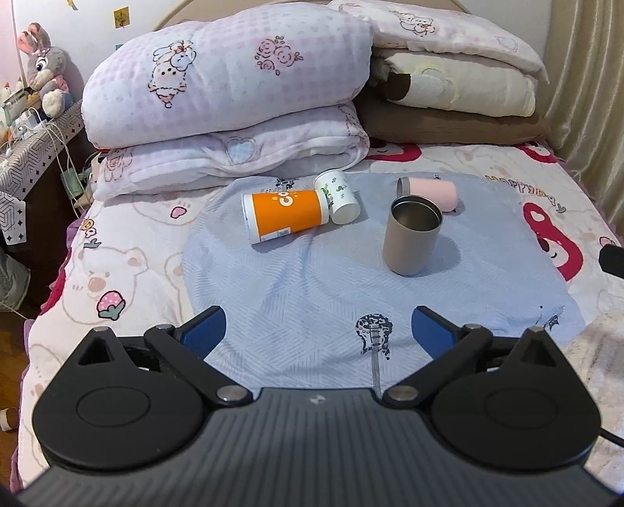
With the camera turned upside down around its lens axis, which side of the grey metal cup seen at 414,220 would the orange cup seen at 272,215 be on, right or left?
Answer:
Right
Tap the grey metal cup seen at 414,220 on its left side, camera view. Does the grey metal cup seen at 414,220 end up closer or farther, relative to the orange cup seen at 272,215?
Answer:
Farther
